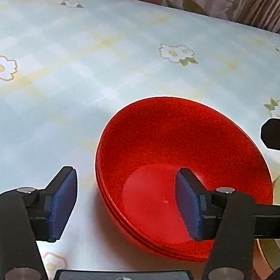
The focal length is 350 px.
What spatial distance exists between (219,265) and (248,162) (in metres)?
0.169

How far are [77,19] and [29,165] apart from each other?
202 millimetres

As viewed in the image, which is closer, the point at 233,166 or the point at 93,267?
the point at 93,267

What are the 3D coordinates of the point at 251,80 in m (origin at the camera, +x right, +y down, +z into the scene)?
(0.135, -0.069, 0.398)

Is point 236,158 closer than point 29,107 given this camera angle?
Yes

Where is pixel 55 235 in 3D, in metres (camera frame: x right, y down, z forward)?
(-0.026, 0.031, 0.104)

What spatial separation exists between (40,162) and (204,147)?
0.390ft

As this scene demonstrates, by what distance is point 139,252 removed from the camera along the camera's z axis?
0.223 meters

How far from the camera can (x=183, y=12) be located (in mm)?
466

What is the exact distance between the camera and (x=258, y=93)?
0.383 m

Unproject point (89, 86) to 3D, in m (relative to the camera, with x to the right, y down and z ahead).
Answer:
(-0.046, -0.048, 0.308)

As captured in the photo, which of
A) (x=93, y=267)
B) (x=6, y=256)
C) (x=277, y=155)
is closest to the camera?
(x=6, y=256)

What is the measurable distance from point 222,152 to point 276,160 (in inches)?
4.42

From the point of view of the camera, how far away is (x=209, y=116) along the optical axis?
23.9 centimetres

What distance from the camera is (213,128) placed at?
241 millimetres

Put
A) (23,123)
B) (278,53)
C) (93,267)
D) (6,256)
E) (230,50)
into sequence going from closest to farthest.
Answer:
(6,256), (93,267), (23,123), (230,50), (278,53)

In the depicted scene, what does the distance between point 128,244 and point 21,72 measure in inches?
6.96

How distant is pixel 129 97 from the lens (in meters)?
0.316

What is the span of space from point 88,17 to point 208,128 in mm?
220

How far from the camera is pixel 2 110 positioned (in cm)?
26.2

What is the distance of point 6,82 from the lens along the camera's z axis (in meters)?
0.280

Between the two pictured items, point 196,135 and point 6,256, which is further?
point 196,135

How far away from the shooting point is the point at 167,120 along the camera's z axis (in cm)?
24.0
